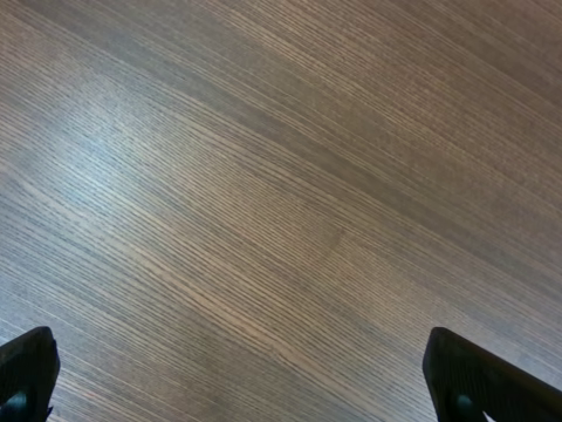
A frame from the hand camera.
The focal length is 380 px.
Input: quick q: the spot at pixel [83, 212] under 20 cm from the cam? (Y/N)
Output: N
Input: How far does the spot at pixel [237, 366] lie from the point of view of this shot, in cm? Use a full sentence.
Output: The camera is separated from the spot at pixel [237, 366] by 25.2 cm.
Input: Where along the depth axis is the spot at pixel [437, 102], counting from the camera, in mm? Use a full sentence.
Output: From the viewpoint of this photo, the spot at pixel [437, 102] is 301 mm away.
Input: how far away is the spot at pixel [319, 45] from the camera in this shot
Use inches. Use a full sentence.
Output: Relative to the camera, the spot at pixel [319, 45] sits at a depth of 11.2 in.
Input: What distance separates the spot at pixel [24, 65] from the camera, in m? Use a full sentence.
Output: The spot at pixel [24, 65] lies at roughly 0.237 m from the camera.
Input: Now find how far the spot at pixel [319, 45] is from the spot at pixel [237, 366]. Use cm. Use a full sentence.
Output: distance from the spot at pixel [237, 366] to the spot at pixel [319, 45] is roughly 23.5 cm
